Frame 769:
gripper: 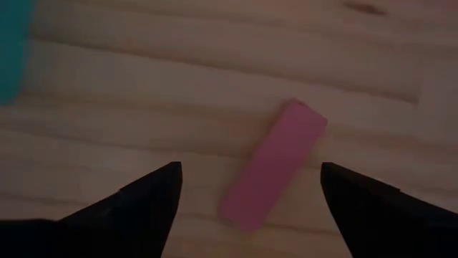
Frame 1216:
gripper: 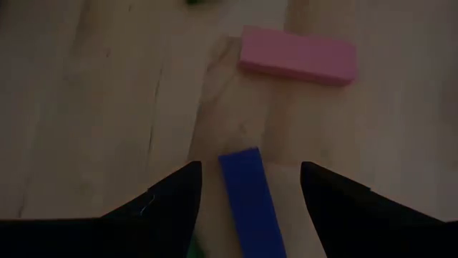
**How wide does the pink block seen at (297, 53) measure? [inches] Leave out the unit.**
1.1

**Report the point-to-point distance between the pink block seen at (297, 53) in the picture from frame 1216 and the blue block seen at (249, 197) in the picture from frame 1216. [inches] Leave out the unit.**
3.7

